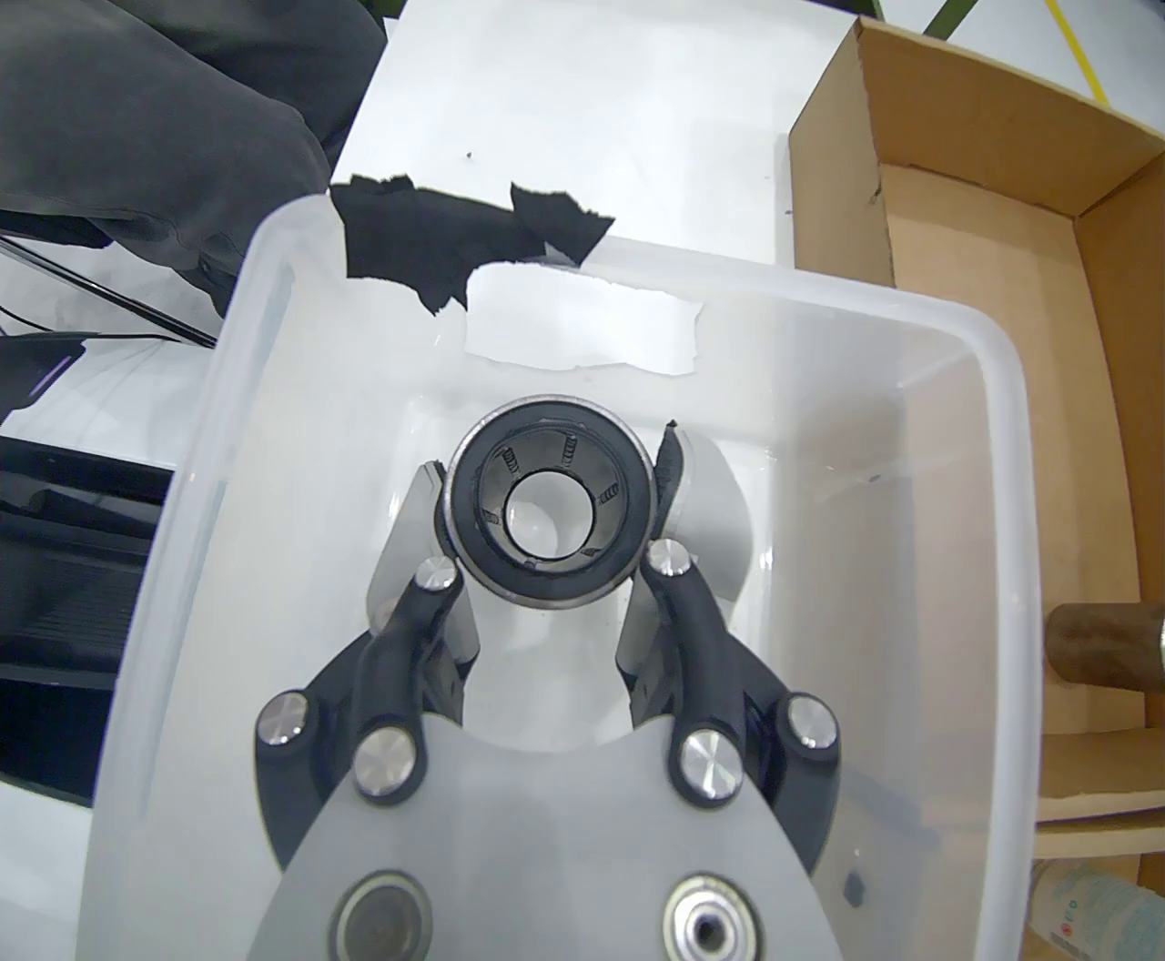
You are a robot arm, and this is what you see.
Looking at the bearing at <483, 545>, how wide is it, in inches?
The bearing at <483, 545> is roughly 2.0 inches across.

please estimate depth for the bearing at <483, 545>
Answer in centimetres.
Measured from the camera, the bearing at <483, 545> is 10.5 centimetres away.

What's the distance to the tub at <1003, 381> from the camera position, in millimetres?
In this image, the depth of the tub at <1003, 381> is roughly 105 millimetres.

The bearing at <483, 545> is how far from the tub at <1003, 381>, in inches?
The distance from the tub at <1003, 381> to the bearing at <483, 545> is 5.5 inches.

